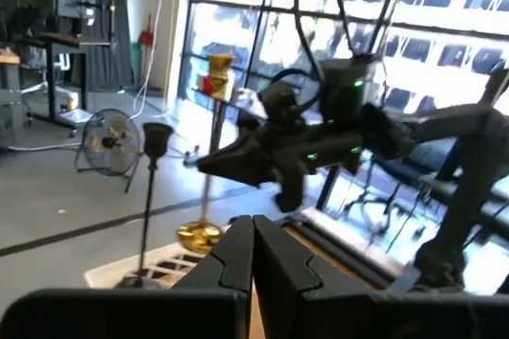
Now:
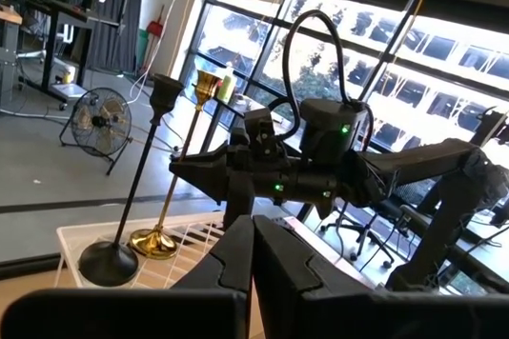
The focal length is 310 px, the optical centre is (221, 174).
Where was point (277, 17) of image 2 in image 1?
[264, 4]
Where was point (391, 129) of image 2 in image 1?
[400, 92]
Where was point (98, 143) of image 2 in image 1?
[112, 163]
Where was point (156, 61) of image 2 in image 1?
[153, 70]
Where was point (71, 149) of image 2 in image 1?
[88, 174]
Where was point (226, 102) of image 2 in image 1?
[228, 100]
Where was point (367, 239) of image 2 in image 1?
[394, 210]
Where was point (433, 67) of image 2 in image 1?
[431, 24]
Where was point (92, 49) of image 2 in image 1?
[90, 71]
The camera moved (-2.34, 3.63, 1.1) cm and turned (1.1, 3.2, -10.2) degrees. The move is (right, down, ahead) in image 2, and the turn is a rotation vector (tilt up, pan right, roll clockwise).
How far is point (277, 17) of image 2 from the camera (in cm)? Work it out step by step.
In image 1: (264, 4)
Lens distortion: small
Without the rotation = (264, 4) rotated by (-1.1, -3.2, 10.2) degrees = (274, 22)
Disparity in y = 22 - 17 = 5 px, too small to triangulate
Estimated depth ≈ 394.0 cm
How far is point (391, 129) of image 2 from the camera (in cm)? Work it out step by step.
In image 1: (400, 92)
Lens distortion: small
Without the rotation = (400, 92) rotated by (-1.1, -3.2, 10.2) degrees = (388, 131)
Disparity in x = 388 - 391 = -3 px, too small to triangulate
Estimated depth ≈ 329.2 cm
